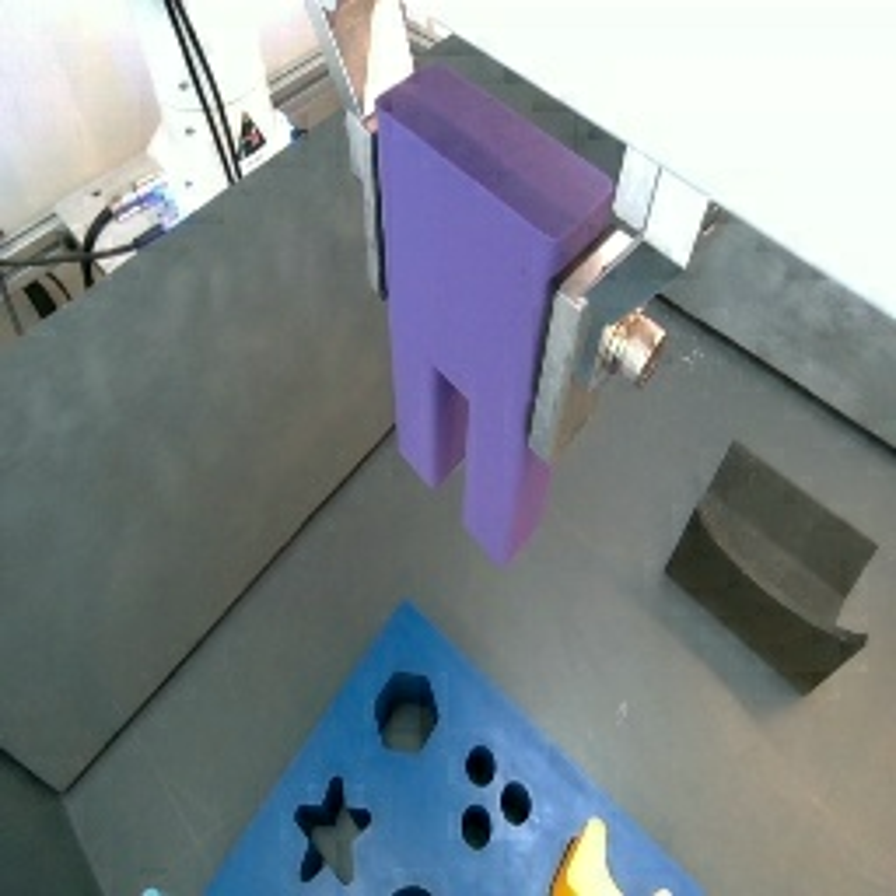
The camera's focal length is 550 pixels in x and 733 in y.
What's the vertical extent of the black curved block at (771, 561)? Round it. 7 centimetres
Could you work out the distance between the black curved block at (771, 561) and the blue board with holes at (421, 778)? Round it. 32 centimetres
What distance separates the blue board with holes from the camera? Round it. 34 centimetres
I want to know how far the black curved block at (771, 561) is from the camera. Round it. 45 centimetres
